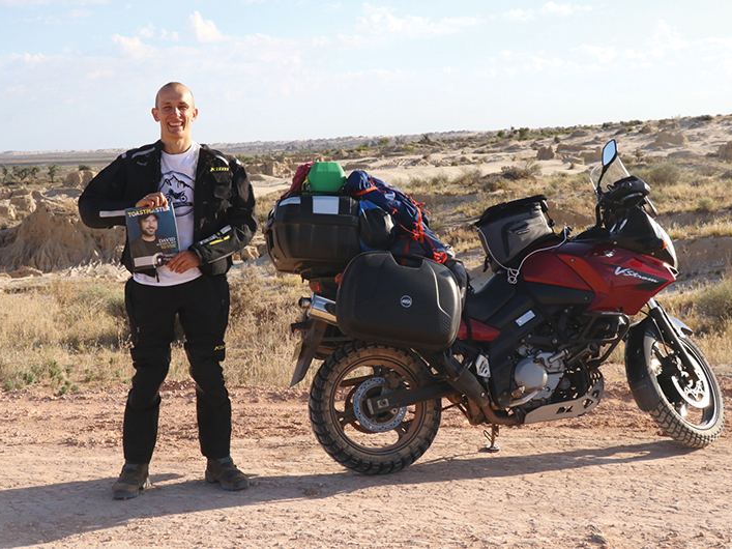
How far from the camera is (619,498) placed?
12.2 feet

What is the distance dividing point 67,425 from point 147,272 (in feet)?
8.02

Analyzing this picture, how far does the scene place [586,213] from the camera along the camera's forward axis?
62.1 feet

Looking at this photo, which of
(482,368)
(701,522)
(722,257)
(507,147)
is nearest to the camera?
(701,522)

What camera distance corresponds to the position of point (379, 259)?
3866mm

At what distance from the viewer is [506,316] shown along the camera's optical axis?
4.29 m

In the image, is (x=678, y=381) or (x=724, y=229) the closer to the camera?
(x=678, y=381)

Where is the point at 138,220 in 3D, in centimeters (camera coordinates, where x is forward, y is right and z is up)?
(366, -123, 29)

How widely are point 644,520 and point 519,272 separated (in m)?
1.64

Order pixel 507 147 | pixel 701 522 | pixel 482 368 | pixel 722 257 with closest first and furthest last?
pixel 701 522 → pixel 482 368 → pixel 722 257 → pixel 507 147

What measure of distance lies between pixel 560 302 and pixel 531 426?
139 cm

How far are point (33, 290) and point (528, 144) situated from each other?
167 ft

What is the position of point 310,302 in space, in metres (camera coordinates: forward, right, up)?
(3.99, -0.33, -0.17)

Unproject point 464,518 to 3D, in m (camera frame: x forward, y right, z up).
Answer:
(3.47, 0.50, -1.24)

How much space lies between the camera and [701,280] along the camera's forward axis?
514 inches

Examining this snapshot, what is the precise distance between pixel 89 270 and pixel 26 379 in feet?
41.1

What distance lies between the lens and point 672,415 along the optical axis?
4.43 meters

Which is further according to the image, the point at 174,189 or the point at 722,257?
the point at 722,257

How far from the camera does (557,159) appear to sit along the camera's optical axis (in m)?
43.3

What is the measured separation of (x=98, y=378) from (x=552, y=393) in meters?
4.79

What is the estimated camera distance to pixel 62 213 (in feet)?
64.0

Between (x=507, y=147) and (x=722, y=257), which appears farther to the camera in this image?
(x=507, y=147)

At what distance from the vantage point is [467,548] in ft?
10.2
